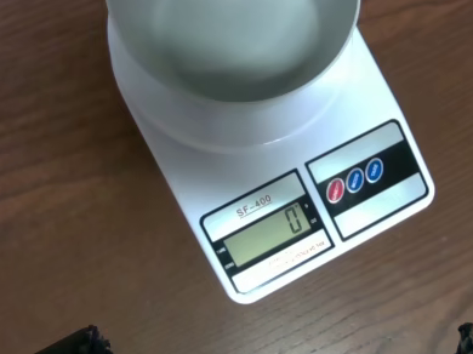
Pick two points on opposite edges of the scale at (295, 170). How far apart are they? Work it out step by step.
Physical size: about 15.0 cm
Edges: (163, 171), (373, 61)
Apparent size = sqrt((373 - 163)^2 + (171 - 61)^2) = 237 px
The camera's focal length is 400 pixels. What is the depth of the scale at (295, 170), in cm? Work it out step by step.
Depth = focal length * physical size / apparent size = 400 * 15.0 / 237 = 25.3 cm
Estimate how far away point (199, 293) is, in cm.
25.5
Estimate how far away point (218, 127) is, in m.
0.22
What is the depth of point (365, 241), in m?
0.27
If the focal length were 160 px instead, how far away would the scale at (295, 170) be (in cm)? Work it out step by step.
Depth = focal length * physical size / apparent size = 160 * 15.0 / 237 = 10.1 cm
